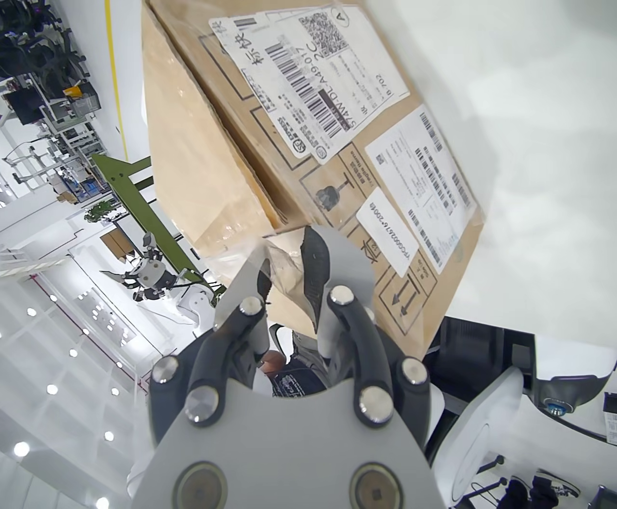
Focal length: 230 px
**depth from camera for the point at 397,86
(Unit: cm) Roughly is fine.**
16

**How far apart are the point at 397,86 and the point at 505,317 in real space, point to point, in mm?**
279

